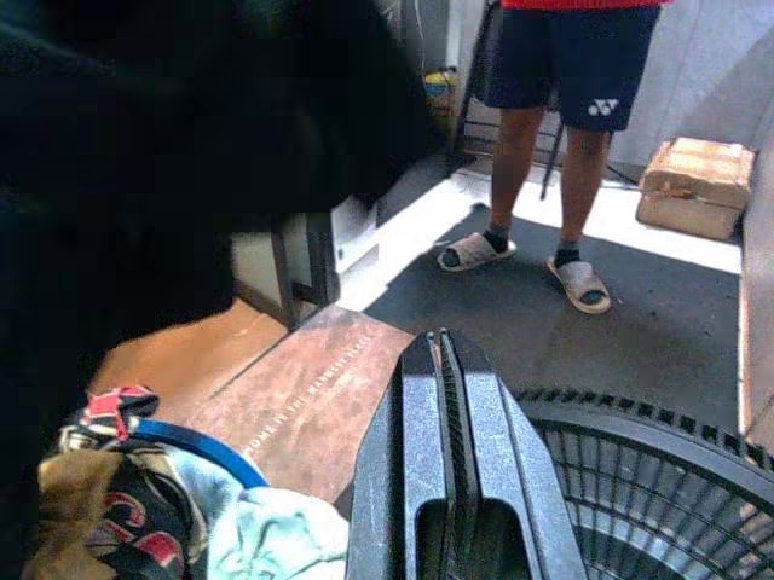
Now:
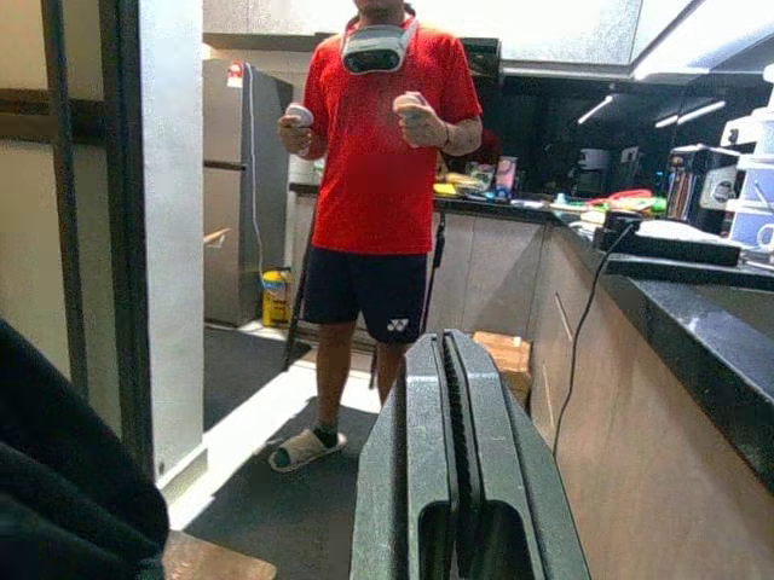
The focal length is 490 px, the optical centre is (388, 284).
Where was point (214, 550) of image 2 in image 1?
[391, 331]
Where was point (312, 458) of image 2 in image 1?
[482, 262]
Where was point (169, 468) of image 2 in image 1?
[347, 255]
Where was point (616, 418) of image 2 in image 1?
out of view
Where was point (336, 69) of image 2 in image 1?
out of view
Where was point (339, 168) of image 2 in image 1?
out of view
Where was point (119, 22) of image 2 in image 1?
out of view
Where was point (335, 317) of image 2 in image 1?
[523, 99]
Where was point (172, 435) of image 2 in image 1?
[349, 226]
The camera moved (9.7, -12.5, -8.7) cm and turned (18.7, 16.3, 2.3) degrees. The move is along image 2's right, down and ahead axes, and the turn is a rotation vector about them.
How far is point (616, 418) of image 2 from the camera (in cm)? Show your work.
Same point in image 1: out of view, so can't triangulate
Depth ≈ 72.6 cm
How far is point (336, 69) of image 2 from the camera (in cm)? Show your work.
Same point in image 1: out of view, so can't triangulate
Depth ≈ 114.3 cm
